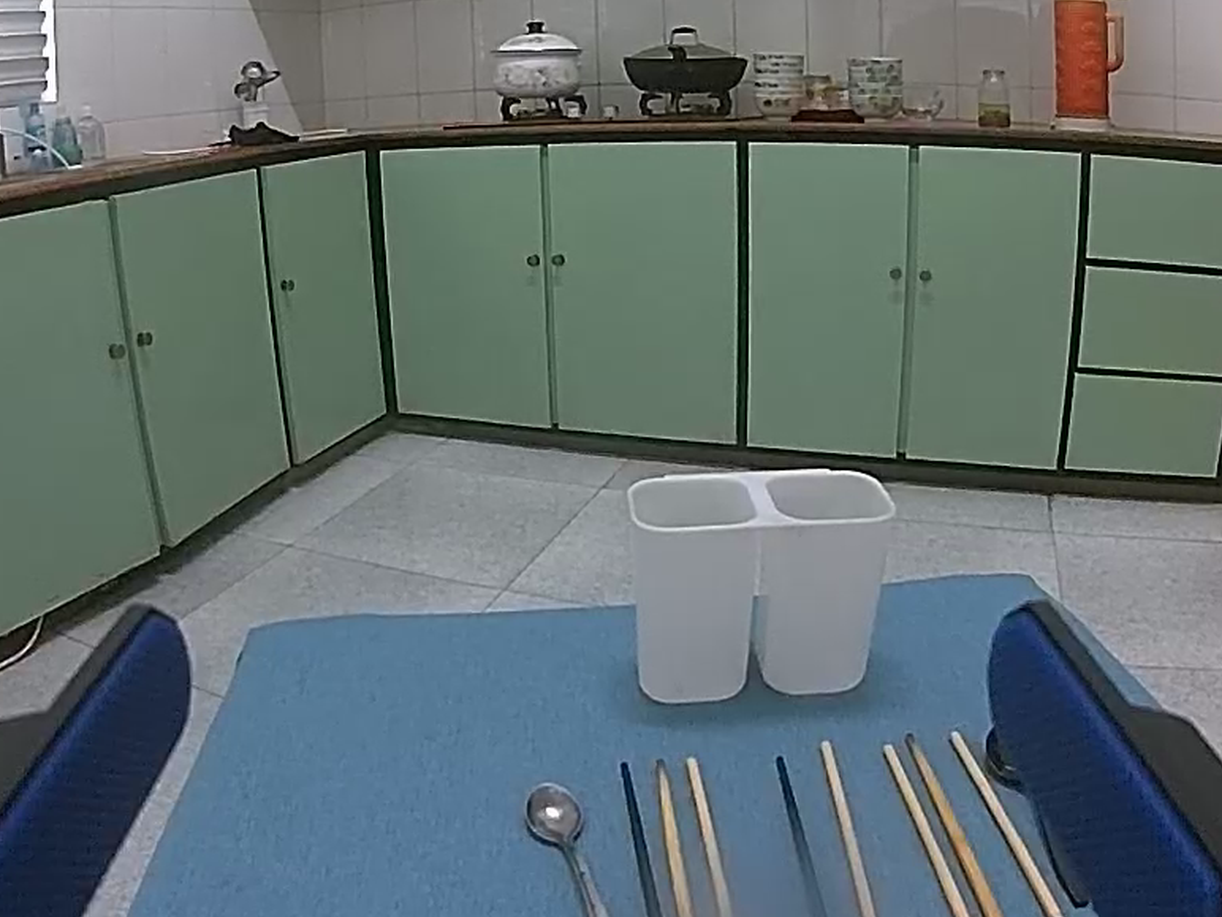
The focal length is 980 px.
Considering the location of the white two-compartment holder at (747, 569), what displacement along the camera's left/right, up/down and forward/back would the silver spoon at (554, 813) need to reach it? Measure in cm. right by 10.7 centimeters, then up by 11.1 centimeters, then forward by 8.3 centimeters
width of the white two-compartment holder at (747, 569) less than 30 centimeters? yes
